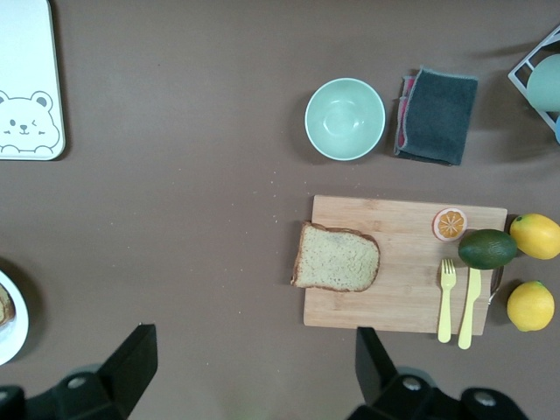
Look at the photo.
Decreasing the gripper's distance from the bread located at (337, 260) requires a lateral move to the right.
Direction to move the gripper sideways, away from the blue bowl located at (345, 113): left.
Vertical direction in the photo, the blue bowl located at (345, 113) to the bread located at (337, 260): down.
